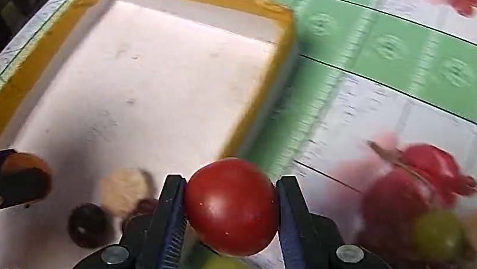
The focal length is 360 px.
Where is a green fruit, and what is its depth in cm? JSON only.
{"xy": [436, 231], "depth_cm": 14.1}
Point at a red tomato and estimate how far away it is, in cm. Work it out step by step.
Position in the image: (230, 202)
Endpoints: (189, 222), (275, 194)
Size in the image = sqrt((275 - 189)**2 + (222 - 194)**2) = 90 px
Actual size ~ 2.8 cm
Depth = focal length * actual size / size in the image = 360 * 2.8 / 90 = 11.2 cm
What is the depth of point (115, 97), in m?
0.256
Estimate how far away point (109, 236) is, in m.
0.199
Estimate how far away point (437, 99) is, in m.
0.194
